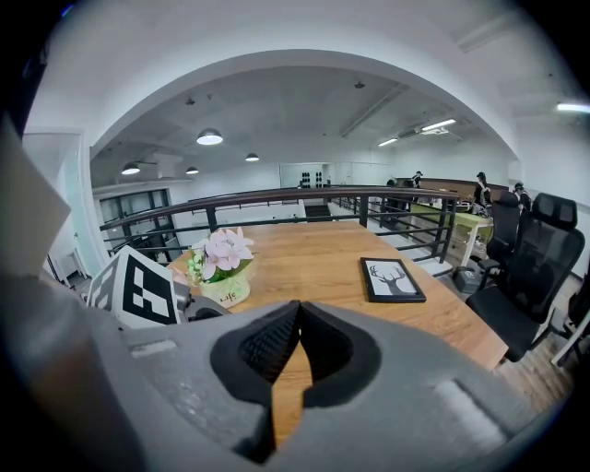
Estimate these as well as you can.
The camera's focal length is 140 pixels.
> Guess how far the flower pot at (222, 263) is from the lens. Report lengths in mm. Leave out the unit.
242
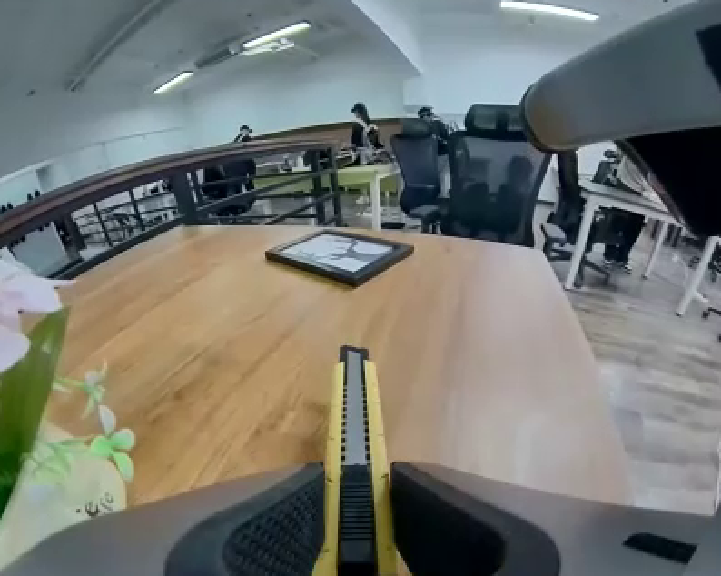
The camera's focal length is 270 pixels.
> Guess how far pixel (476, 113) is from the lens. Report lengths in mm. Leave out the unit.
1293
